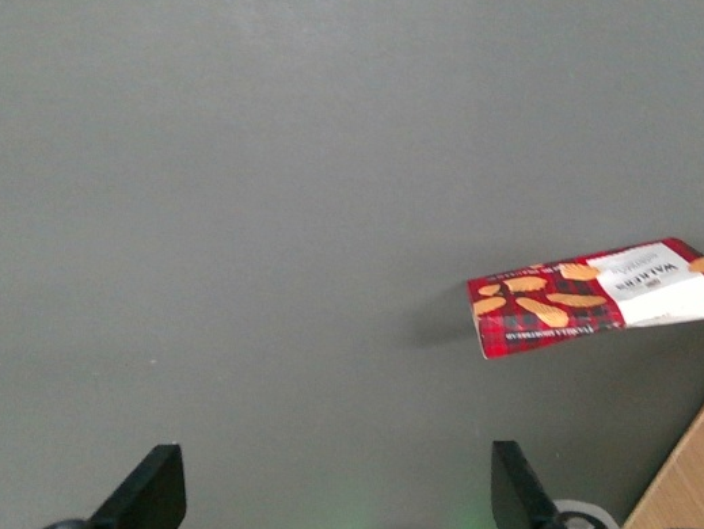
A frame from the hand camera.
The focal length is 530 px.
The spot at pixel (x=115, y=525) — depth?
4 in
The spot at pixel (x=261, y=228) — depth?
22 in
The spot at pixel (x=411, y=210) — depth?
21 in
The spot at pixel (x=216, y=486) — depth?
26 in
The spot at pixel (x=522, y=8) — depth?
19 in
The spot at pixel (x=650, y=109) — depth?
19 in
